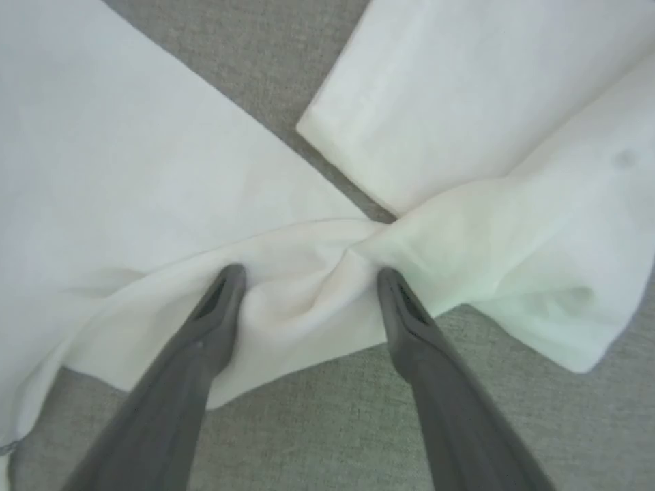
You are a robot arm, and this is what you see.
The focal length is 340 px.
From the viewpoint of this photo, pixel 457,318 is 111 mm away.
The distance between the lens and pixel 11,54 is 86 mm.
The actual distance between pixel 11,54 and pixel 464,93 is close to 133 mm.
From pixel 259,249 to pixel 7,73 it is 91 mm.
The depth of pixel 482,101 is 102 mm.
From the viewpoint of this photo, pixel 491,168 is 105 mm away.
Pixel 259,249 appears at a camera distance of 103 mm.
